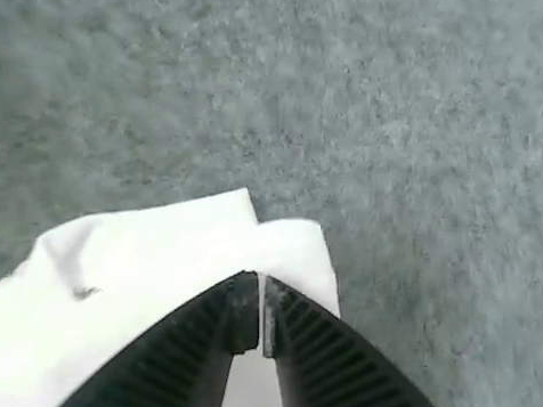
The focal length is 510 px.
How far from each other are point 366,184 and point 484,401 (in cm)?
9.1

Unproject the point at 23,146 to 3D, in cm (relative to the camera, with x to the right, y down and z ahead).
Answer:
(-6.6, -1.5, 14.2)

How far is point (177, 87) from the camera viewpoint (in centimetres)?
15.5

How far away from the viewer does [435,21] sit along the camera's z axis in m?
0.182

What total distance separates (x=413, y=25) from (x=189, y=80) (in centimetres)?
8.2

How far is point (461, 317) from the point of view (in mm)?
183

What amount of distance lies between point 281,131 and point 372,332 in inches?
2.90

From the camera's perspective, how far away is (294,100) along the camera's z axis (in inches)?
6.52

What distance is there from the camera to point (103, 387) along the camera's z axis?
8.9 cm

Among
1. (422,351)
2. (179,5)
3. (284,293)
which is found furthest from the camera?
(422,351)

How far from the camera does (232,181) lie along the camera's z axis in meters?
0.159

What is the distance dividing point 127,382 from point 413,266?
0.114 metres

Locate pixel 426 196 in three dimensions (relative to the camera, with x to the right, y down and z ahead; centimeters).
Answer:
(5.5, -0.2, 18.0)

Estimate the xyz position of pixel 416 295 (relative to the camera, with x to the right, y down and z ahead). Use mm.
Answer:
(51, 32, 178)

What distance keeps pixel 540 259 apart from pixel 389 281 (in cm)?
6.7

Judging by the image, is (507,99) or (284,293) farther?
(507,99)

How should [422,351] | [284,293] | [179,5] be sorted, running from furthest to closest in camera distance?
[422,351]
[179,5]
[284,293]

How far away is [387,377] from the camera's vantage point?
0.094m

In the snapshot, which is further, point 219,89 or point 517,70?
point 517,70

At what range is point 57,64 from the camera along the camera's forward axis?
145mm

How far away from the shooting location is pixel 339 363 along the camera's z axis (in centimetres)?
10.1

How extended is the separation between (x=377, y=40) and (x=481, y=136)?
54 millimetres

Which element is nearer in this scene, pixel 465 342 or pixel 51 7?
pixel 51 7
